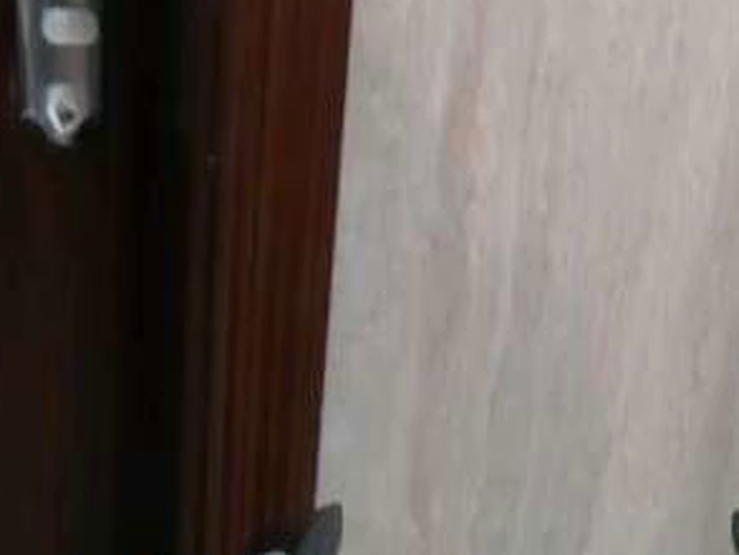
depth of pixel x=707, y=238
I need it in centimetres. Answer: 63.0
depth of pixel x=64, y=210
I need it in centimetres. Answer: 52.7
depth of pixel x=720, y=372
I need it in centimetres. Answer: 67.7
